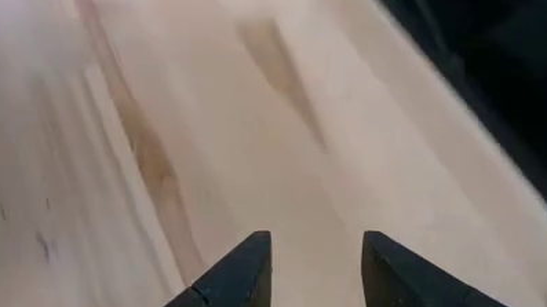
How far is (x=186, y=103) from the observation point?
265mm

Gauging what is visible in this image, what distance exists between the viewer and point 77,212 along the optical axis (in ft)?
0.690

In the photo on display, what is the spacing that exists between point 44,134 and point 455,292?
220 millimetres

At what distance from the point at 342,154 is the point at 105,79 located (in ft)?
0.477

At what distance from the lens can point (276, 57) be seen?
0.307m

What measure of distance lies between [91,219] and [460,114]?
24.9cm

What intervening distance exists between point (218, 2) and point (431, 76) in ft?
0.546

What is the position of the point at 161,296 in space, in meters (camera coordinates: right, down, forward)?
(-0.049, 0.064, 0.195)

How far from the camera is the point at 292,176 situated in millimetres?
250

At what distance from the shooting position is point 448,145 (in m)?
0.294

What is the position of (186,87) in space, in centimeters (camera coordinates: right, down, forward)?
(-5.2, -4.0, 27.2)

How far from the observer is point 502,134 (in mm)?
309

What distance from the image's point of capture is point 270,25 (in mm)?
326

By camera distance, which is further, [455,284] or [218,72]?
[218,72]

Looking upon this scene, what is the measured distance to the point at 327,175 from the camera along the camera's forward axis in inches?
10.09

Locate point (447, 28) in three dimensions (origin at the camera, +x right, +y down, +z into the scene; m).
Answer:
(0.141, -0.101, 0.362)

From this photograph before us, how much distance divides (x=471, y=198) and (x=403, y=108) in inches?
3.00

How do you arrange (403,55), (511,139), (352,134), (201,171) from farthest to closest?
(403,55) > (511,139) > (352,134) > (201,171)

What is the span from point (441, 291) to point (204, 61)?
242 millimetres

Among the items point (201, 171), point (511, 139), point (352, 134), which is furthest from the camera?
point (511, 139)

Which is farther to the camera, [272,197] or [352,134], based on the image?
[352,134]

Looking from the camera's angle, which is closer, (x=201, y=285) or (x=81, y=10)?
(x=201, y=285)

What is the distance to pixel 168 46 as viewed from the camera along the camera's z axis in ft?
0.950
